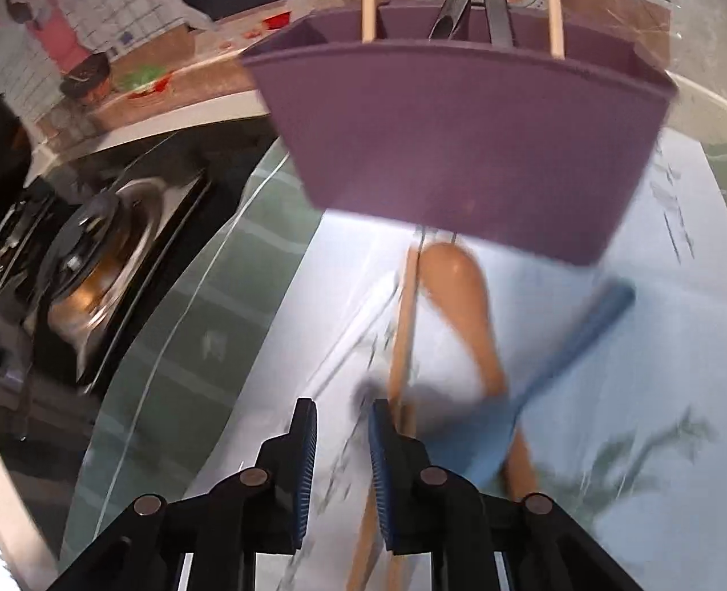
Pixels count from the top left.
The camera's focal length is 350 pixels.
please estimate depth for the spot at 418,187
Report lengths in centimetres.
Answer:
Looks like 16.3 centimetres.
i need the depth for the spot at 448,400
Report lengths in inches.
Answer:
Somewhere near 5.6 inches.
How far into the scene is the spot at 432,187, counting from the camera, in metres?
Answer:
Estimated at 0.160 metres.
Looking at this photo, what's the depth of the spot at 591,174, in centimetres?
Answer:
I'd say 11.2 centimetres.
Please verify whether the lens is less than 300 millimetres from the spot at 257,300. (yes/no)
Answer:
yes
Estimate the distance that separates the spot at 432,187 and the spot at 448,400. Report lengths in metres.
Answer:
0.097 metres or so.
